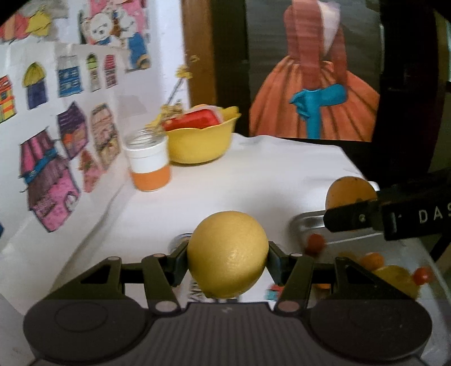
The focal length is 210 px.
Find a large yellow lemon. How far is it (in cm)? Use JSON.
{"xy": [227, 247], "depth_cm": 11.5}
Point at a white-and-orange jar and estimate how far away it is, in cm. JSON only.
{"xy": [146, 146], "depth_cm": 33.3}
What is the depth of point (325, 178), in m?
0.398
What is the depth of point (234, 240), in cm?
11.7
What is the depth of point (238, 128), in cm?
81.5
